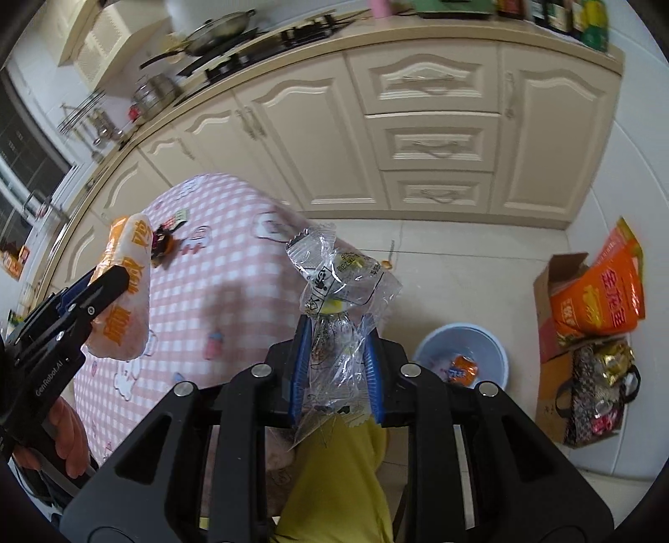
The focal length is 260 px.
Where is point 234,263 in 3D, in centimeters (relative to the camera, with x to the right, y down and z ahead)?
(-10.8, 0.7, 26.1)

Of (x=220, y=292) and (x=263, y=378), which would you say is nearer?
(x=263, y=378)

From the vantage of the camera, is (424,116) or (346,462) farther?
(424,116)

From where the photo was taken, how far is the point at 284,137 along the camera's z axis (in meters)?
0.834

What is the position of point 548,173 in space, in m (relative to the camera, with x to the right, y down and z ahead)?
(0.712, -0.279, 0.613)

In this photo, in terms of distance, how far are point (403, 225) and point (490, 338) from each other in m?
0.658

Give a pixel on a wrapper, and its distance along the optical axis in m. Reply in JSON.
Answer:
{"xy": [338, 287], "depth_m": 0.116}

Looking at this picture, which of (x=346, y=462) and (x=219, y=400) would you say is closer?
(x=219, y=400)

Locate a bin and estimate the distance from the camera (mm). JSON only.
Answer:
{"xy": [466, 351], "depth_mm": 675}

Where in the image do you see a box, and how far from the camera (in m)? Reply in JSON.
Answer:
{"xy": [545, 302], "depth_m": 0.589}

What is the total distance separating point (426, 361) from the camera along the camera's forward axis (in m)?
0.699

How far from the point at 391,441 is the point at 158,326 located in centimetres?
75.6

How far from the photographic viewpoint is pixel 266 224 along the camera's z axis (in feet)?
0.919

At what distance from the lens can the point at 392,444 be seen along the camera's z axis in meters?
0.653

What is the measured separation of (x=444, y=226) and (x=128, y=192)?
1.567m

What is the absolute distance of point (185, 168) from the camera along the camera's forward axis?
1.102 meters

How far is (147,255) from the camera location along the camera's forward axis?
150mm

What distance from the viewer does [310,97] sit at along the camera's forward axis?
66.9 centimetres

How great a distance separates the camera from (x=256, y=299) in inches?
8.93

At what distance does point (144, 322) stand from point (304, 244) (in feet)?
0.379
